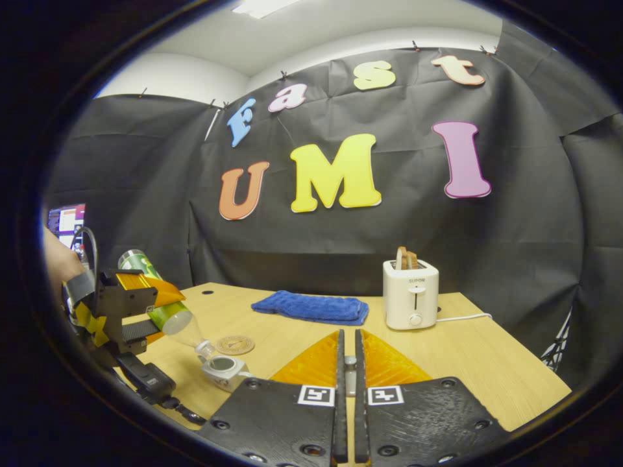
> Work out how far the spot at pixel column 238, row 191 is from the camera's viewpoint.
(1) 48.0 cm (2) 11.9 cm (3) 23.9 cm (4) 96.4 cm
4
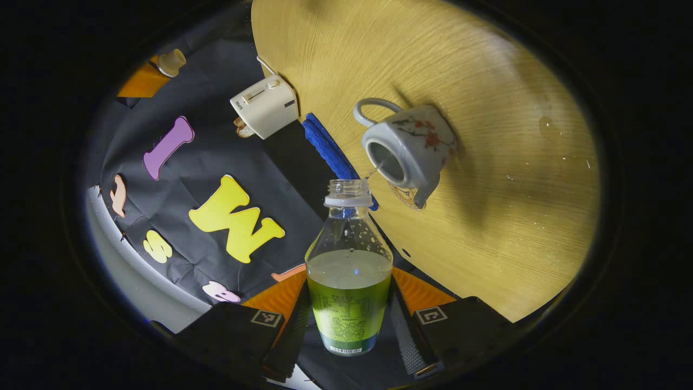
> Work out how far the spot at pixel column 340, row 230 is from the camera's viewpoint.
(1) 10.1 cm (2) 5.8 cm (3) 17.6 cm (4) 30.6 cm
1
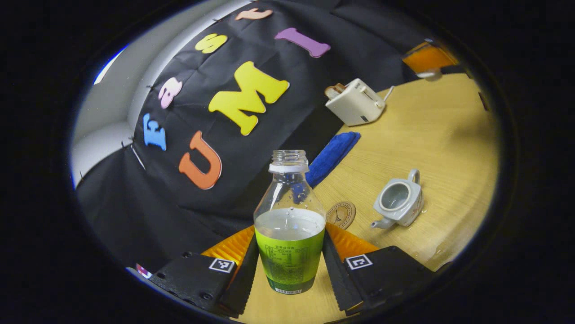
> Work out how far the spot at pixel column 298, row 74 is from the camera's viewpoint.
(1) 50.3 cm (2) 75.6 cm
1
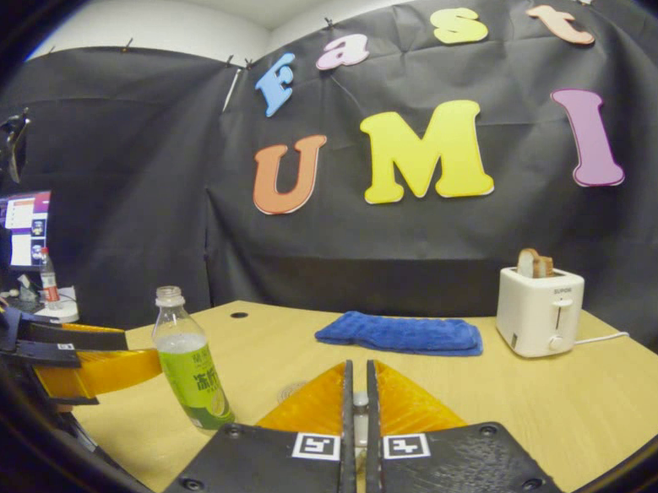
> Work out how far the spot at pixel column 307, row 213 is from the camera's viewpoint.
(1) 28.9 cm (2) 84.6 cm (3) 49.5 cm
2
